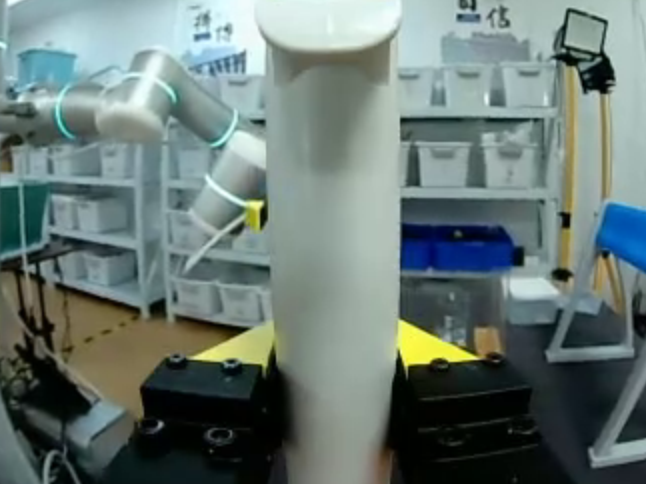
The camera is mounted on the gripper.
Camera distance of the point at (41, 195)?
131.0 centimeters
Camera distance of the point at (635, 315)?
227.3 centimeters
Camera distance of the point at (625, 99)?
214.0 centimeters
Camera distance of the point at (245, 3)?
277.4 centimeters
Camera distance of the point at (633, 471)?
31.5 centimeters
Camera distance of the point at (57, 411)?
104.0 centimeters
